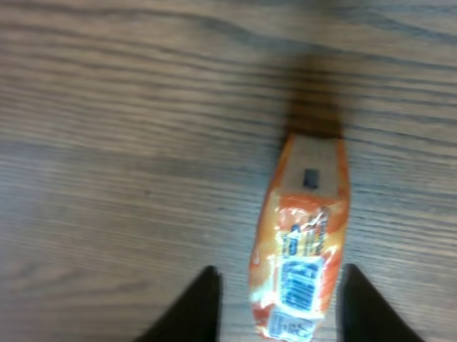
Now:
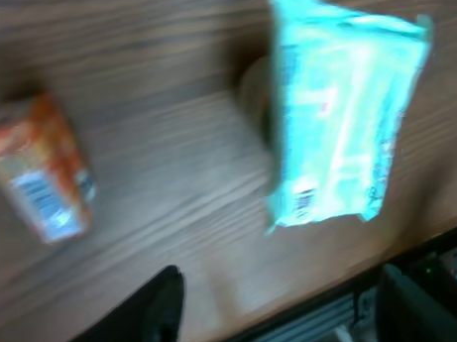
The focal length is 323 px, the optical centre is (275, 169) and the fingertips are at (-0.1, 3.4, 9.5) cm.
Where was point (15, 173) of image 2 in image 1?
[288, 252]
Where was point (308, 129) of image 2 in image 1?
out of view
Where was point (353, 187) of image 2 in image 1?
out of view
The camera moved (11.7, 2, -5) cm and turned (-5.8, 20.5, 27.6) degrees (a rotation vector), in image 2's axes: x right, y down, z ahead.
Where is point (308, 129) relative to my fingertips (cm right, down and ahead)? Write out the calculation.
Same point in image 1: out of view, so can't triangulate
Estimated depth ~ 15.3 cm
Right of the camera = (x - centre x) * depth / focal length = (308 - 275) * 15.3 / 323 = 1.6 cm
Down from the camera = (y - centre y) * depth / focal length = (129 - 169) * 15.3 / 323 = -1.9 cm
Offset = (right, down, depth) - fingertips = (1.6, -1.9, 15.3) - (-0.1, 3.4, 9.5) = (1.7, -5.3, 5.8) cm
Is that point where the fingertips would close? no
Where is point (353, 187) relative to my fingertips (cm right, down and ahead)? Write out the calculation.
Same point in image 1: out of view, so can't triangulate
Estimated depth ~ 17.9 cm
Right of the camera = (x - centre x) * depth / focal length = (353 - 275) * 17.9 / 323 = 4.3 cm
Down from the camera = (y - centre y) * depth / focal length = (187 - 169) * 17.9 / 323 = 1.0 cm
Offset = (right, down, depth) - fingertips = (4.3, 1.0, 17.9) - (-0.1, 3.4, 9.5) = (4.4, -2.4, 8.4) cm
Is that point where the fingertips would close? no
